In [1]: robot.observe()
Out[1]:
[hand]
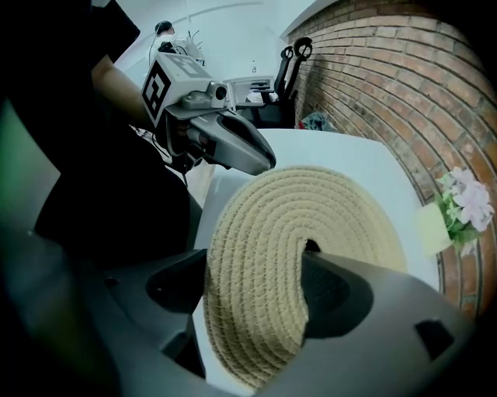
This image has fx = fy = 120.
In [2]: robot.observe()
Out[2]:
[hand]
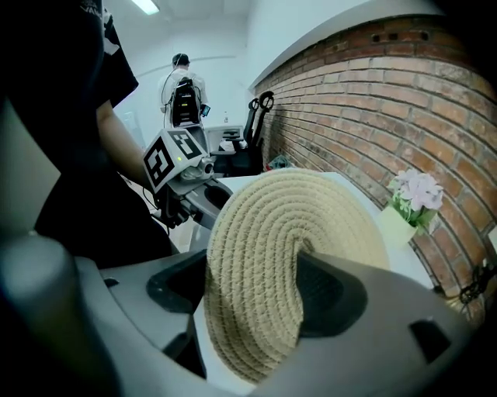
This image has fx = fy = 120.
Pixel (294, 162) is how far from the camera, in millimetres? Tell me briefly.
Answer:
922 mm from the camera.
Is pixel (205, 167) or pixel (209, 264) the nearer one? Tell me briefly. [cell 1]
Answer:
Pixel (209, 264), I think.
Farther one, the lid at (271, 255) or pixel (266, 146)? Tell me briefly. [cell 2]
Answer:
Pixel (266, 146) sits farther back.
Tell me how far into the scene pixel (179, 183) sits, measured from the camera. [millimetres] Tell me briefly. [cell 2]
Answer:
Its depth is about 151 mm.
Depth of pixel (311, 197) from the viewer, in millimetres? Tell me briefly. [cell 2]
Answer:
The camera is 95 mm from pixel (311, 197).
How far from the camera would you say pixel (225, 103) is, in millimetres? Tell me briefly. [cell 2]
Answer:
Depth: 1813 mm.
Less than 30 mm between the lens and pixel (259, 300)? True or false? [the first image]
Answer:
false
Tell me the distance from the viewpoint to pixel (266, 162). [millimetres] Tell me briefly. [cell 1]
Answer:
It's roughly 131 mm from the lens.
